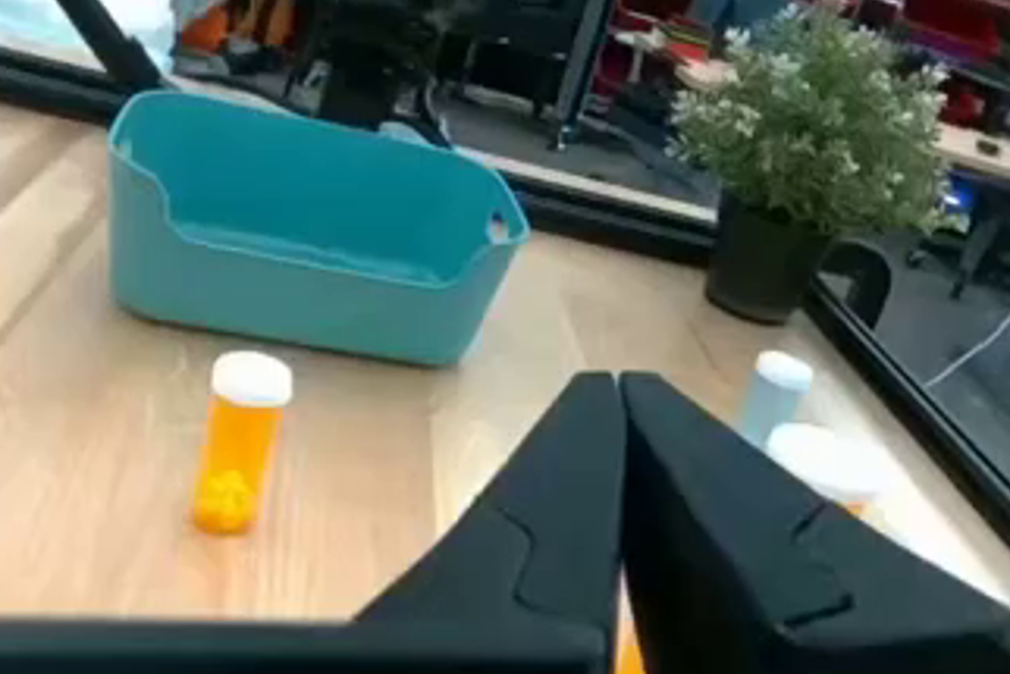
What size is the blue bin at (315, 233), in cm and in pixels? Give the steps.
Actual size ~ 18.1 cm
Opposite edges: (111, 194), (502, 272)
Apparent size = sqrt((502 - 111)**2 + (272 - 194)**2) = 399 px
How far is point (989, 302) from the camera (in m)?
4.027
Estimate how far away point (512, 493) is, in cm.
7.6
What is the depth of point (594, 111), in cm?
419.6
